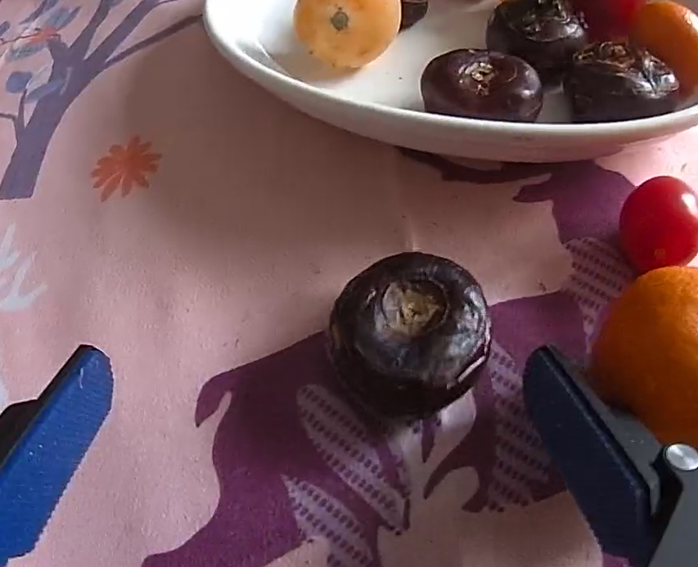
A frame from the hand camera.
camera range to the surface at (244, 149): 18.4 cm
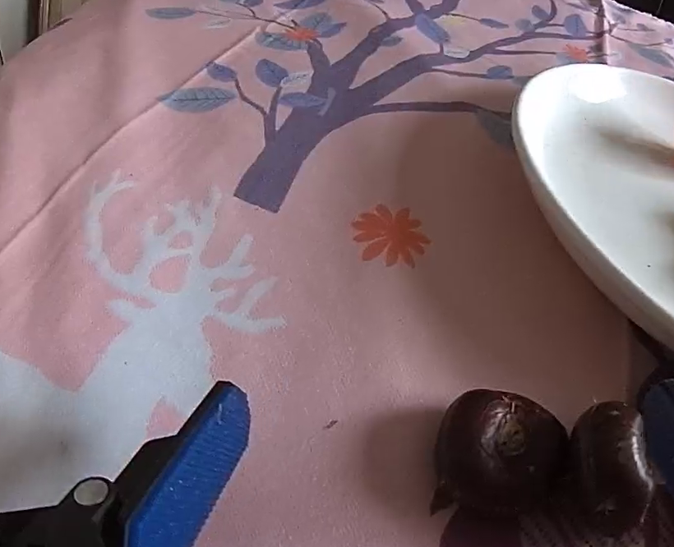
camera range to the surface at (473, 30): 37.2 cm
